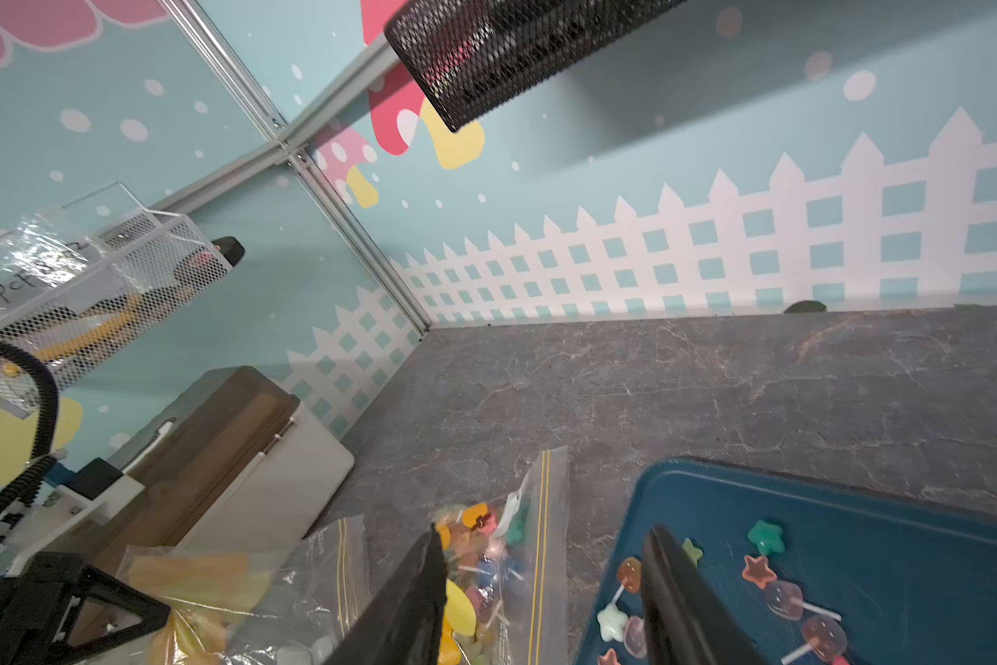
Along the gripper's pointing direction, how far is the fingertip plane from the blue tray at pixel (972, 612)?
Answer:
8.0 centimeters
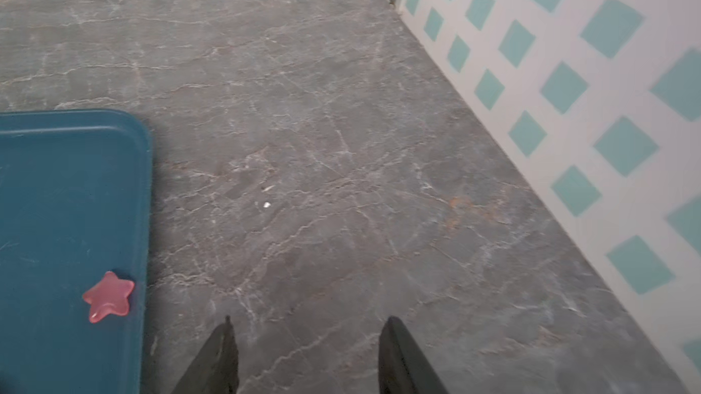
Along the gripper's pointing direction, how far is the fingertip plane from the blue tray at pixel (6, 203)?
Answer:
9.4 centimeters
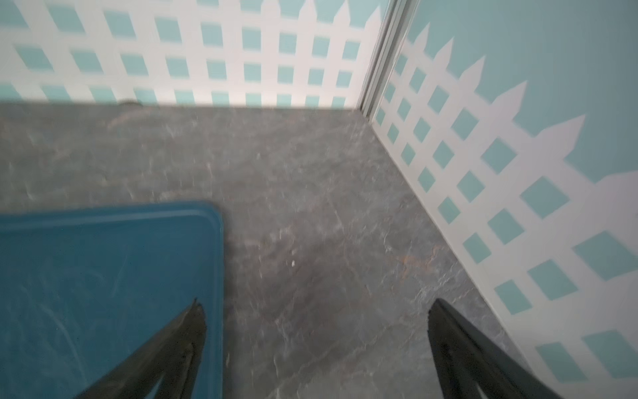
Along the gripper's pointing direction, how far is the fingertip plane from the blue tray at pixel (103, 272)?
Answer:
8.3 centimeters
